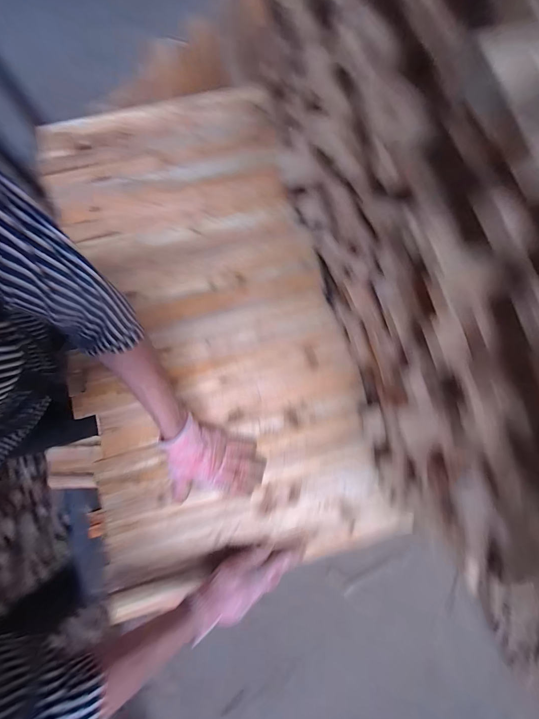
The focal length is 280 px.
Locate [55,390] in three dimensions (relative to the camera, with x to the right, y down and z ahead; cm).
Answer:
(-41.2, 5.9, 53.0)

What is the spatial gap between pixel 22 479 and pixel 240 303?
5.027 feet

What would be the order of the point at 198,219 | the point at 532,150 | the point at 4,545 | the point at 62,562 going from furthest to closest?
1. the point at 62,562
2. the point at 4,545
3. the point at 198,219
4. the point at 532,150

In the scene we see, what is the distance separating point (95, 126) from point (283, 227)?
1.556ft

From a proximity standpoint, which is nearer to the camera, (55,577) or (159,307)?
(159,307)

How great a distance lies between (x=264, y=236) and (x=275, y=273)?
82mm

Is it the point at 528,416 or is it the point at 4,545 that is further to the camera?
the point at 4,545

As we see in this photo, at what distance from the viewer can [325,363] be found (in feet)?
1.756

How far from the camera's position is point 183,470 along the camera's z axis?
17.59 inches

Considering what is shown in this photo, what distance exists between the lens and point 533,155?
0.161 meters

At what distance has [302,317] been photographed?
546mm

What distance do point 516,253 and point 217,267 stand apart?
456 mm

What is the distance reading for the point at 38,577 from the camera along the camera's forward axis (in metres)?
1.246

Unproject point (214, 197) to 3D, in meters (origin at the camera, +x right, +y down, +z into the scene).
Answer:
(-0.117, -0.341, 0.584)

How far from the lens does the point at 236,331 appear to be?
0.532 m

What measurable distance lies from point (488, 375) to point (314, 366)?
0.297 meters

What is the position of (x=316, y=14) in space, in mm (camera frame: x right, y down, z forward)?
(63, -467, 376)

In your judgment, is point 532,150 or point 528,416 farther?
point 528,416

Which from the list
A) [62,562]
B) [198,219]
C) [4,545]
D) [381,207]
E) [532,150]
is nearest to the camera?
[532,150]

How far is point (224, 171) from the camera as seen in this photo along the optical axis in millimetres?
604

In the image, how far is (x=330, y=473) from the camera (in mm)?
514

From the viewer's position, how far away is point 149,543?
0.477m

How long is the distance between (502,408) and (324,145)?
0.405 m
